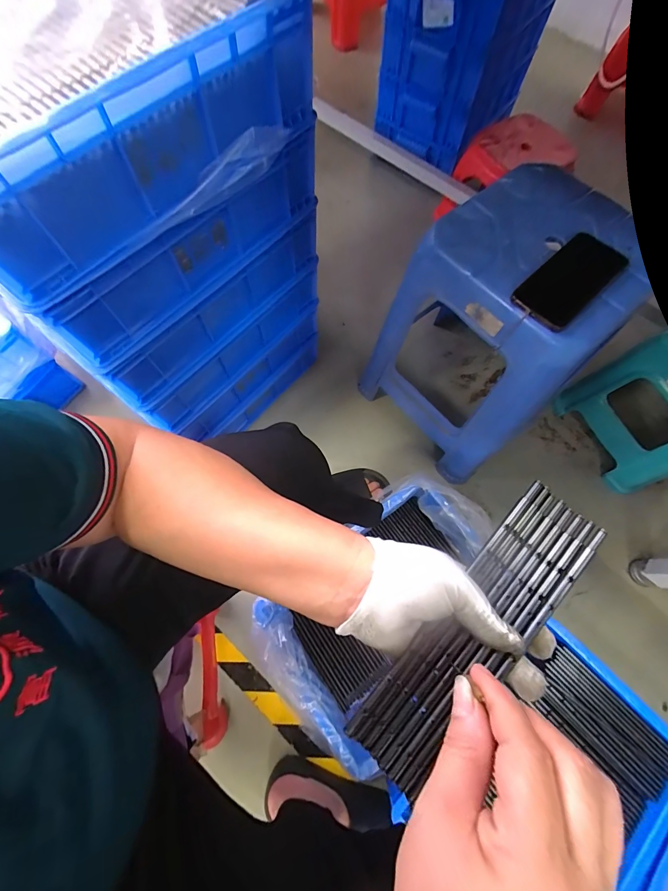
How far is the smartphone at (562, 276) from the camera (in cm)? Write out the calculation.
Edge pixels: (532, 317), (605, 244)
Physical span across the line of sight ≈ 13.0 cm
Apparent span = sqrt((605 - 532)^2 + (317 - 244)^2) = 103 px
Focal length ≈ 350 px
Depth = focal length * physical span / apparent span = 350 * 13.0 / 103 = 44.2 cm
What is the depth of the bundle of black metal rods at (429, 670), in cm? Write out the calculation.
Edge pixels: (575, 512), (380, 765)
Physical span across the line of sight ≈ 22.7 cm
Apparent span = sqrt((575 - 380)^2 + (765 - 512)^2) = 319 px
Depth = focal length * physical span / apparent span = 350 * 22.7 / 319 = 24.9 cm
